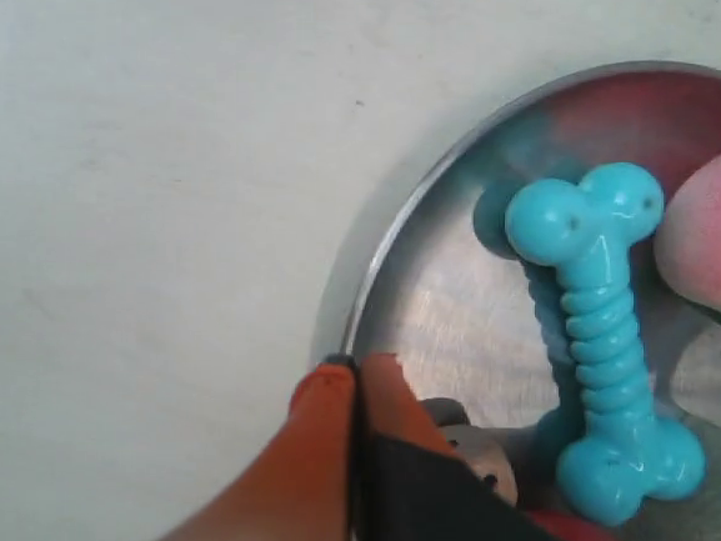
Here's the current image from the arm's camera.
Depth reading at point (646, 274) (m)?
0.245 metres

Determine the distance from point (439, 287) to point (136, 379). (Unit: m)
0.108 metres

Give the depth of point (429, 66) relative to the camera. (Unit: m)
0.219 metres

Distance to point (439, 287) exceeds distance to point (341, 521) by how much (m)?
0.156 metres

